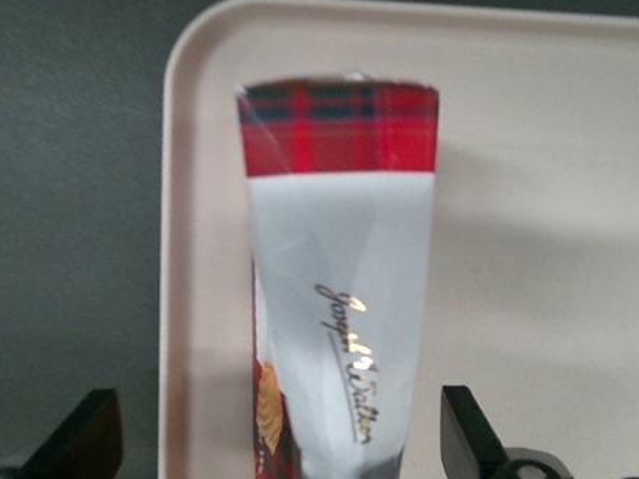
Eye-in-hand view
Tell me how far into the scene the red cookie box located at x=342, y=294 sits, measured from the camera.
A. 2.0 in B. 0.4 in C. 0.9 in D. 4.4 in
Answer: D
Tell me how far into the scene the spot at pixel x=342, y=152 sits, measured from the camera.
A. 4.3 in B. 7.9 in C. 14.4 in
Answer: A
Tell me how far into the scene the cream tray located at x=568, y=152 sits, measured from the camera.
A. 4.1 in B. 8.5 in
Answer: B
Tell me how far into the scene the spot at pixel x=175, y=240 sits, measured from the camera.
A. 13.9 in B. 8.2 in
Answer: B
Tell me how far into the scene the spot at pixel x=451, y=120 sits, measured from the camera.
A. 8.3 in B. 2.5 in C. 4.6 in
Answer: A
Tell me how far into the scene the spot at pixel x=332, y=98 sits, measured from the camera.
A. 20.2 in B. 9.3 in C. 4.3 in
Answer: C
